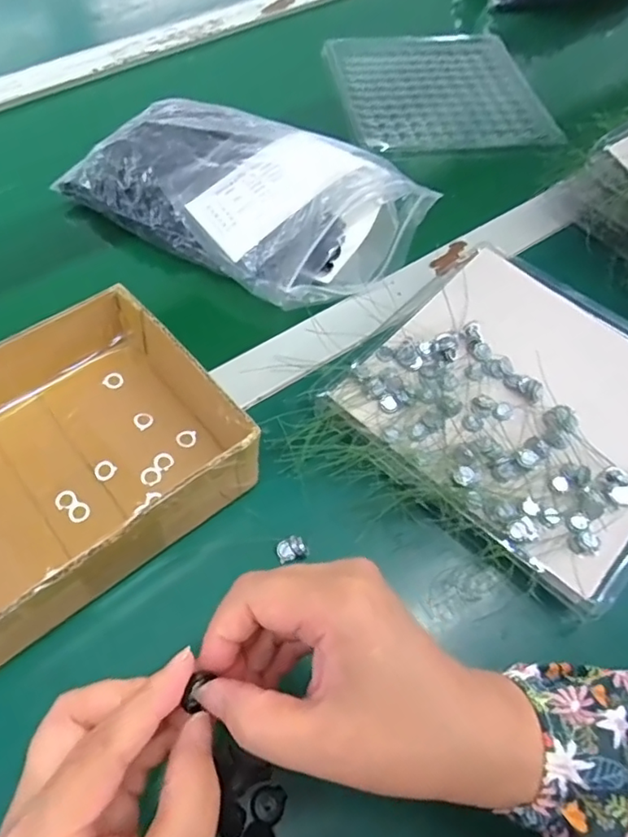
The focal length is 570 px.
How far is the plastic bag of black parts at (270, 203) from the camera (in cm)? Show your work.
Endpoints: (120, 126), (400, 266)
True size ≈ 26.6 cm
Size in the image = √((400 - 120)² + (266 - 126)²) = 313 px
Distance from the camera = focal length × true size / size in the image = 570 × 26.6 / 313 = 48.4 cm
